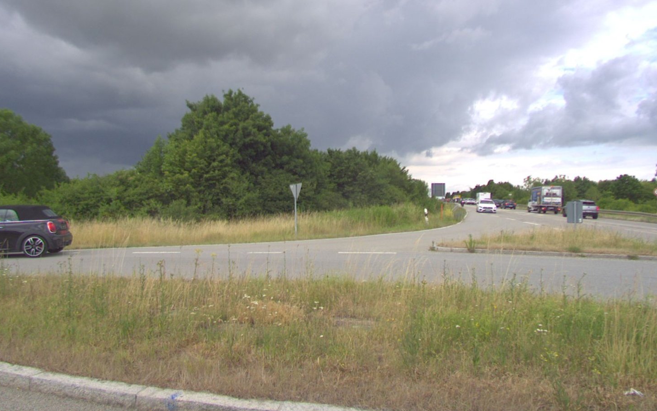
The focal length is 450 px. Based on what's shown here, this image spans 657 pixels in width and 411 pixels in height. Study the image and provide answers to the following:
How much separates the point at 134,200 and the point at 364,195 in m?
20.2

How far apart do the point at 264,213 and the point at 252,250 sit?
17.0 meters

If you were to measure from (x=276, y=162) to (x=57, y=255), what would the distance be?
22.0 metres

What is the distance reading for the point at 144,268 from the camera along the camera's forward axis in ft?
32.0

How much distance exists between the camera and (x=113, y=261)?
10.9 meters

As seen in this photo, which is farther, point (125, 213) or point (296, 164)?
point (296, 164)

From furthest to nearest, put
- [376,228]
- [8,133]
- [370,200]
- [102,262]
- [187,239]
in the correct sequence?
1. [370,200]
2. [8,133]
3. [376,228]
4. [187,239]
5. [102,262]

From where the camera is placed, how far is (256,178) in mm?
32564

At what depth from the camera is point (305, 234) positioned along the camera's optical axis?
21019mm

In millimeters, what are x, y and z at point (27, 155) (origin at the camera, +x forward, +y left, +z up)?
(28629, 20058, 3250)

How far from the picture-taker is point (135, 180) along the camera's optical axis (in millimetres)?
28361

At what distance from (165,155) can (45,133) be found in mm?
9564

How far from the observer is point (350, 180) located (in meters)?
40.9

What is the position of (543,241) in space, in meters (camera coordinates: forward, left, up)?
(12.99, -5.89, -0.96)

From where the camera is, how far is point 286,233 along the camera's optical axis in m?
21.2

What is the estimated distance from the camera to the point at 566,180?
7903cm

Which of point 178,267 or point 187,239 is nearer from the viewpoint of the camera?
point 178,267

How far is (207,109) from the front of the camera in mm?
33476

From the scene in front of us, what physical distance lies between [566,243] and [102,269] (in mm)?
11618

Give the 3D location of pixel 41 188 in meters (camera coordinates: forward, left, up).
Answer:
(27.26, 18.11, 1.02)

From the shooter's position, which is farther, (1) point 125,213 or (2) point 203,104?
(2) point 203,104

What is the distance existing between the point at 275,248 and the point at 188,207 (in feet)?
52.6

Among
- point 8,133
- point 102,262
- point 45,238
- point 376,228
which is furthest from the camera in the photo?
point 8,133
